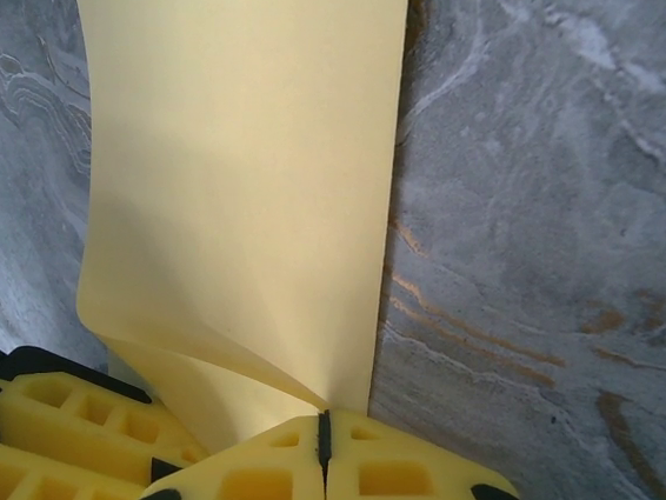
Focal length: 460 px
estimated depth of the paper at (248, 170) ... 10 cm
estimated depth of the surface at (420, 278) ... 8 cm
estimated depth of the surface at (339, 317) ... 9 cm
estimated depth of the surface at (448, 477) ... 6 cm
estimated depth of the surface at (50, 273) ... 16 cm
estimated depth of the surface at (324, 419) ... 8 cm
